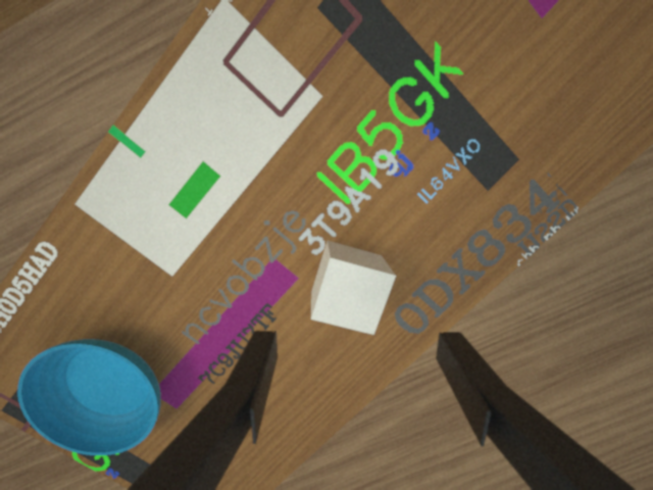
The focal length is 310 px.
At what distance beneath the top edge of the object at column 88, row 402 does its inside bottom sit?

Roughly 2 centimeters.

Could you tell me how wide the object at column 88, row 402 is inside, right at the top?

Roughly 8 centimeters.

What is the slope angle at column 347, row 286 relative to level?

Roughly 0°.

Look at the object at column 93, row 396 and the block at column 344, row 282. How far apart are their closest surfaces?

Roughly 11 centimeters.

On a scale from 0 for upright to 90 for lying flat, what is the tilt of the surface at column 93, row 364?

Roughly 90°.

